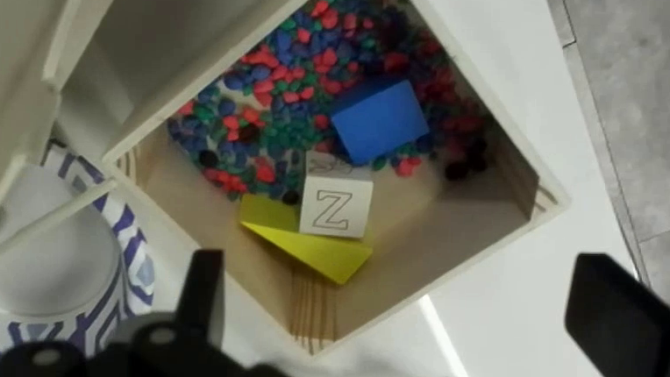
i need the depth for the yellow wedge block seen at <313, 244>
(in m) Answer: That's 0.299 m.
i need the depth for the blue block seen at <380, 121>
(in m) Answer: That's 0.280 m.
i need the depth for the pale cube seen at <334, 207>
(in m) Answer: That's 0.288 m.
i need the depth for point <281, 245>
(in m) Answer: That's 0.302 m.
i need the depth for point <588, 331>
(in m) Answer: That's 0.155 m.
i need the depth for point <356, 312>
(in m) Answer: That's 0.296 m.
